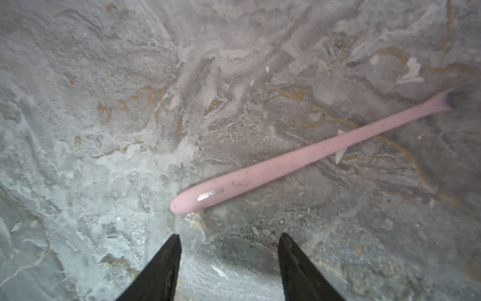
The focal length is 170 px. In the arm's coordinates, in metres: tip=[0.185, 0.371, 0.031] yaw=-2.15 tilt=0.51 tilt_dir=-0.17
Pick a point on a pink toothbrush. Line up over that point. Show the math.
Pink toothbrush: pixel (224, 187)
Spot straight below the gripper: (237, 229)
Offset right in the image ≈ -0.009 m
Offset up in the image ≈ 0.026 m
Image right, in the arm's axes = (cos(yaw), sin(yaw)) = (cos(-2.15), sin(-2.15)) = (-0.547, -0.837)
Image up, in the arm's axes = (-sin(yaw), cos(yaw)) = (0.837, -0.547)
Move = offset right × image right + offset up × image up = -0.009 × (-0.547, -0.837) + 0.026 × (0.837, -0.547) = (0.027, -0.007) m
New position = tip + move = (0.185, 0.371) + (0.027, -0.007) = (0.212, 0.364) m
Length of the move = √(0.027² + (-0.007)²) = 0.028 m
Lined up already (within 0.02 m)? 0.028 ≥ 0.02, so no
